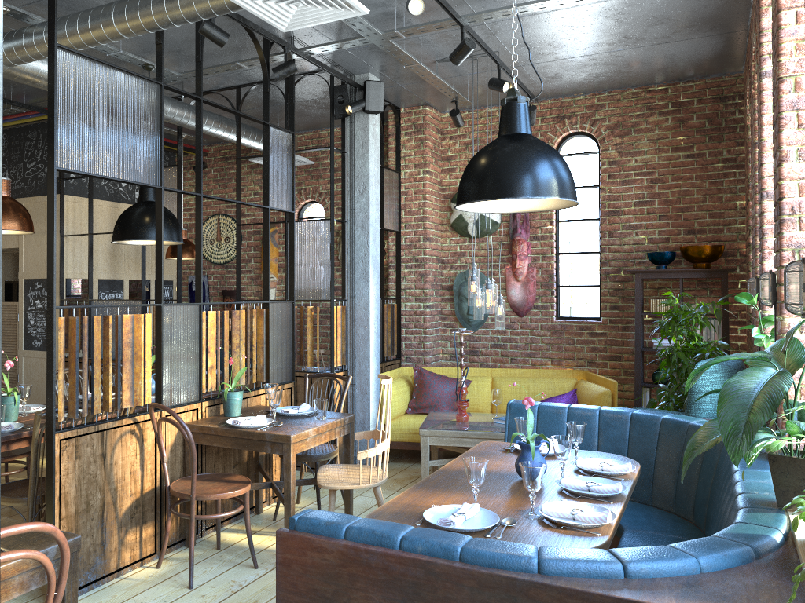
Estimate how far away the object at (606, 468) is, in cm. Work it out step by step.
Edge pixels: (576, 466), (636, 468)
Actual size ≈ 27.7 cm
Size in the image = sqrt((636 - 576)^2 + (468 - 466)^2) = 60 px
Focal length ≈ 690 px
Depth = focal length * actual size / size in the image = 690 * 27.7 / 60 = 318.6 cm
